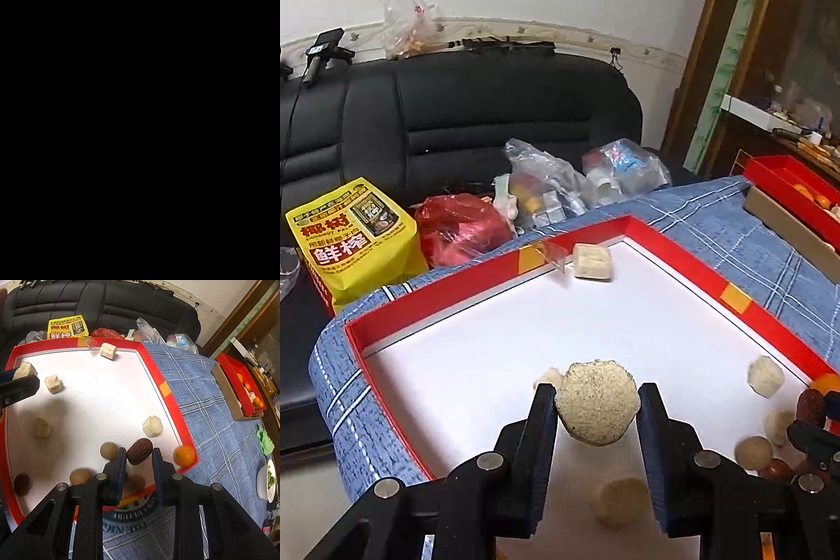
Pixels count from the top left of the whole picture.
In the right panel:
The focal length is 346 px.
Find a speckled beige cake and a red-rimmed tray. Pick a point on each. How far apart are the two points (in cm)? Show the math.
Speckled beige cake: at (598, 410), depth ~ 10.8 cm
Red-rimmed tray: at (498, 297), depth ~ 22.8 cm
Gap in the image plane ~ 7.6 cm
Depth gap = 22.8 - 10.8 = 12.0 cm
Straight-line distance = sqrt(gap in the image plane**2 + depth gap**2) = sqrt(7.6**2 + 12.0**2) = 14.2 cm
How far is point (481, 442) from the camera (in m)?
0.156
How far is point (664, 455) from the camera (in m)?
0.080
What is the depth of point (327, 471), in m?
0.646
